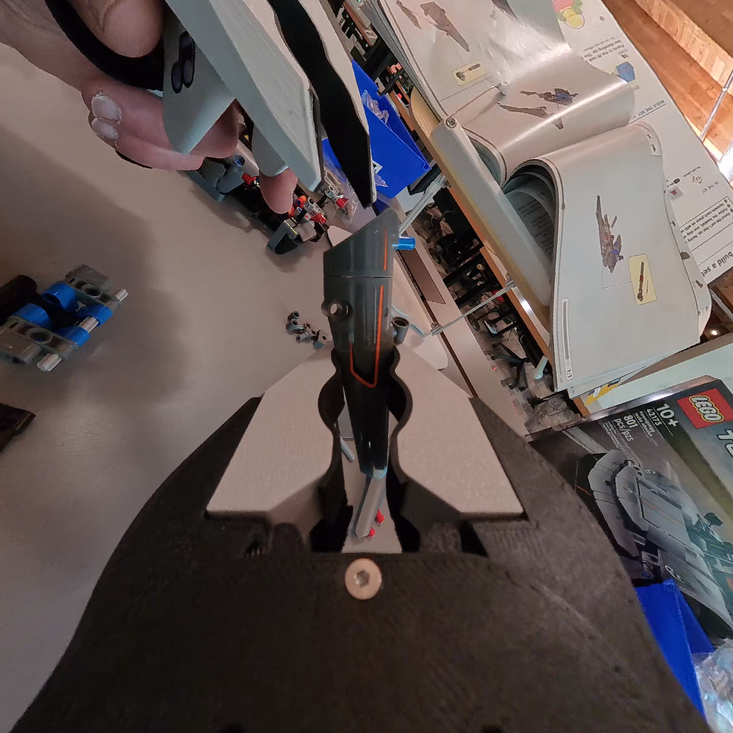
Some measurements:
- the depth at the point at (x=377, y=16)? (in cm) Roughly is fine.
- 32 cm
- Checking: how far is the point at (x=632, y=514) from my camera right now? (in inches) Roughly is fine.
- 17 in
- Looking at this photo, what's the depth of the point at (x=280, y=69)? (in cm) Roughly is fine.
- 9 cm
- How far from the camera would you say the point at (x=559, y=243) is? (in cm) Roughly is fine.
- 26 cm
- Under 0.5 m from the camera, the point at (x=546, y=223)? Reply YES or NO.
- YES
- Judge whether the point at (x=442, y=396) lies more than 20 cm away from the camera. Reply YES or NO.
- NO
